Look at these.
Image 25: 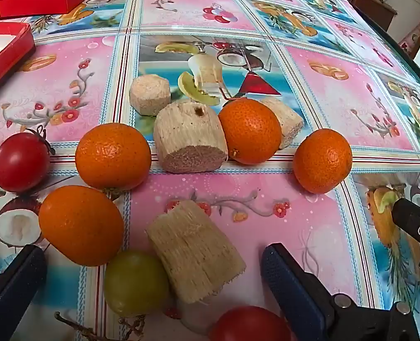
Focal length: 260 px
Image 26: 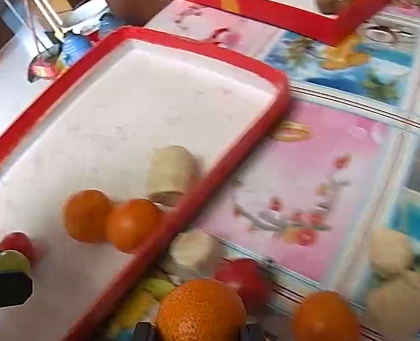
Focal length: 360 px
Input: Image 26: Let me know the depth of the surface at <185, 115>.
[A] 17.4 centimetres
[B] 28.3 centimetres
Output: [B] 28.3 centimetres
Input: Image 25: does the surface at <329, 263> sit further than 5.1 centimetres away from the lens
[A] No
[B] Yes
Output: [B] Yes
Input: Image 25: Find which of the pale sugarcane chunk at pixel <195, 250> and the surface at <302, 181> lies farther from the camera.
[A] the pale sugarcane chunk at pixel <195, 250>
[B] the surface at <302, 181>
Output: [B] the surface at <302, 181>
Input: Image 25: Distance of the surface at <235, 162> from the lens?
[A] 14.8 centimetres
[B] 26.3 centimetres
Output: [A] 14.8 centimetres
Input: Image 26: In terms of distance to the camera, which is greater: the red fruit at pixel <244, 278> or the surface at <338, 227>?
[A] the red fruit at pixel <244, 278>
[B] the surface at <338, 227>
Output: [B] the surface at <338, 227>
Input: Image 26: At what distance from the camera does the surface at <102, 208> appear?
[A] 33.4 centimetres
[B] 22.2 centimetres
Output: [B] 22.2 centimetres
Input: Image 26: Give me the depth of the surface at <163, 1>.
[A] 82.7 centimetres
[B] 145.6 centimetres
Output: [B] 145.6 centimetres
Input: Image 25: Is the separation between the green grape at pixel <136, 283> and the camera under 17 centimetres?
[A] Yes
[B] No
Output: [A] Yes
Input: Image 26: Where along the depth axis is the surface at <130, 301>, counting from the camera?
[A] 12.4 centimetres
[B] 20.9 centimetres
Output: [B] 20.9 centimetres
